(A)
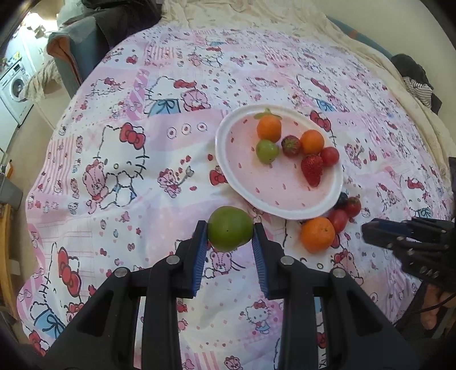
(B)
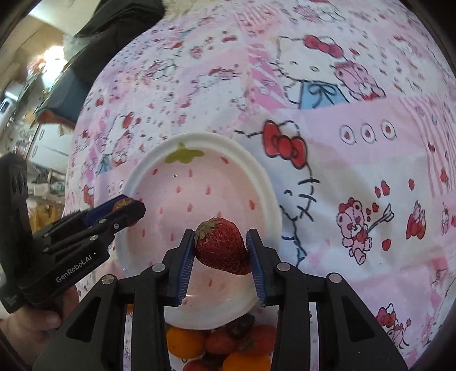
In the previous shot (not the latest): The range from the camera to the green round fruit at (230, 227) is 4.1 inches.
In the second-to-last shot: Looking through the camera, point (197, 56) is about 13.9 inches away.
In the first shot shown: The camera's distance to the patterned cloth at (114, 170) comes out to 7.6 inches.
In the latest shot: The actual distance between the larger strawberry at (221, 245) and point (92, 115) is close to 16.8 inches.
